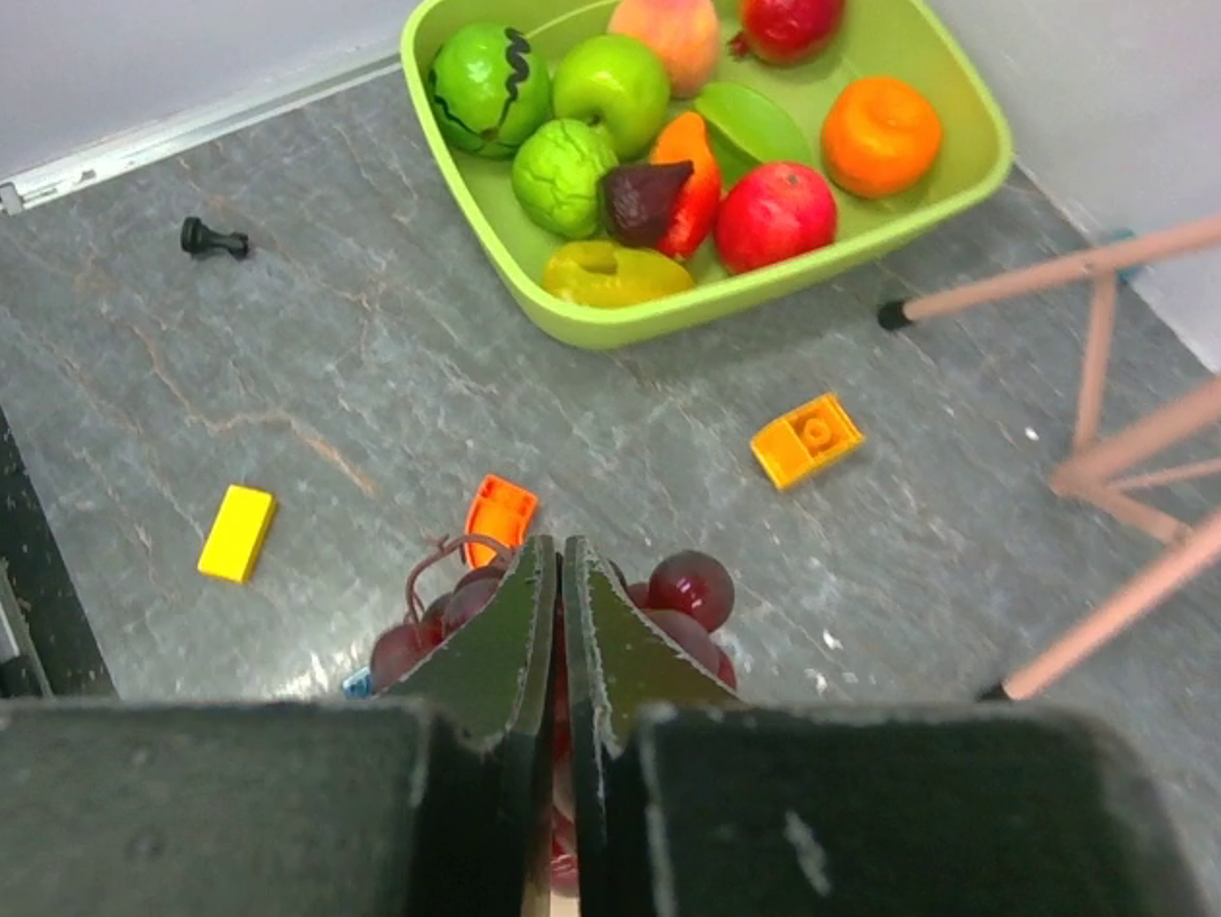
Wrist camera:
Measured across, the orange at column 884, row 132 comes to 7.6cm.
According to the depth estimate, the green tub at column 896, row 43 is 59.4cm from the camera.
